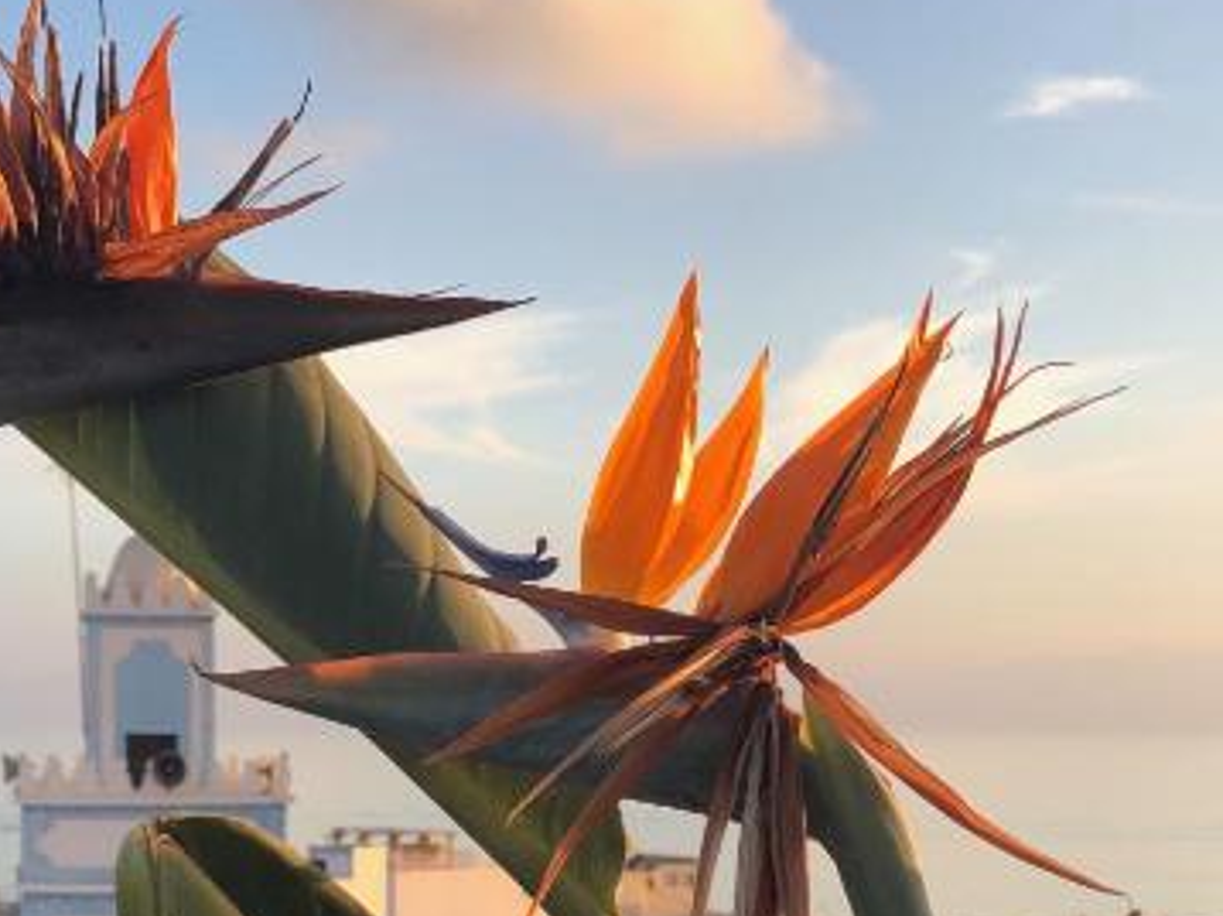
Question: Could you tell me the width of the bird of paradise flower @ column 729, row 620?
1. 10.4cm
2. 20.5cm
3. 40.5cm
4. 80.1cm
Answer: 2. 20.5cm

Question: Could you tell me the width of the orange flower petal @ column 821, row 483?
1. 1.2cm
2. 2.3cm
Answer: 2. 2.3cm

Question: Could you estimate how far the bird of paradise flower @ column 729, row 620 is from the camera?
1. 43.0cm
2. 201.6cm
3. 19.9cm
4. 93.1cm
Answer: 4. 93.1cm

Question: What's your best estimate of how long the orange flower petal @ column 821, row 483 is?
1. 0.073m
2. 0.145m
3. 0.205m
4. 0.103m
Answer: 4. 0.103m

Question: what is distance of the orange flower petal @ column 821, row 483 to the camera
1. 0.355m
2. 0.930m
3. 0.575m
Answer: 2. 0.930m

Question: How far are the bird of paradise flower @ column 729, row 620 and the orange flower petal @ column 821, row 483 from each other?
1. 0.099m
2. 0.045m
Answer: 2. 0.045m

